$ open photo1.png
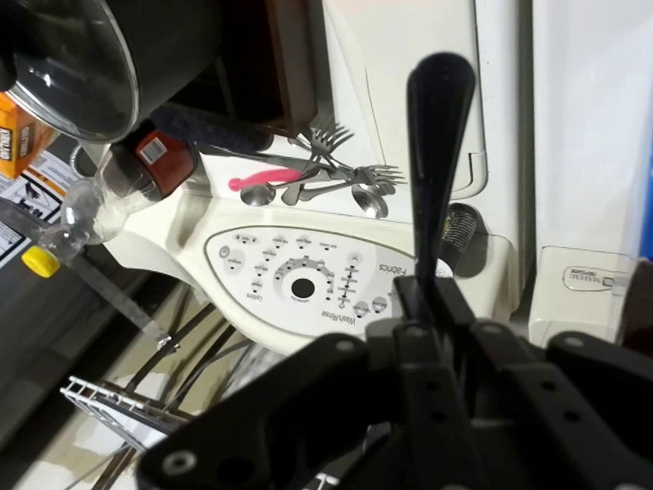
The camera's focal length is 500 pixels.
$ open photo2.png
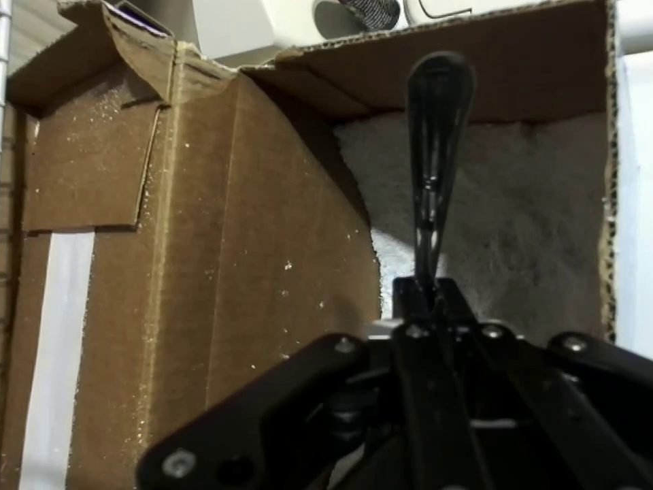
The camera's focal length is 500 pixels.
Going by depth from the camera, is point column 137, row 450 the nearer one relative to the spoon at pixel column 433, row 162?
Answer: Nope
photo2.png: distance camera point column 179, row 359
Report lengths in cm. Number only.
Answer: 21.0
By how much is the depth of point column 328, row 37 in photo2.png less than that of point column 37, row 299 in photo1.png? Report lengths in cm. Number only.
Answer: 46.5
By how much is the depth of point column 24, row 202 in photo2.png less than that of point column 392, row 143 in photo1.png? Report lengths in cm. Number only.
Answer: 22.0
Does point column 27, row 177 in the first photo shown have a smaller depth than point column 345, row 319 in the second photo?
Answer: Nope
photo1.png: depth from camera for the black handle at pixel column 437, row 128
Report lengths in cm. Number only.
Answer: 14.3
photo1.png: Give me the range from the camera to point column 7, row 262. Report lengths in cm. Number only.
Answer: 84.2
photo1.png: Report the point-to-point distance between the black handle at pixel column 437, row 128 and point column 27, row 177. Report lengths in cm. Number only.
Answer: 92.7
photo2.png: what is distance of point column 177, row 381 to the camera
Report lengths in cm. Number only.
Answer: 21.0
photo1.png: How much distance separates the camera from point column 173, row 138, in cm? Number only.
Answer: 62.2
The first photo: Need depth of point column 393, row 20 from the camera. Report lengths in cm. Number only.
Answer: 41.6
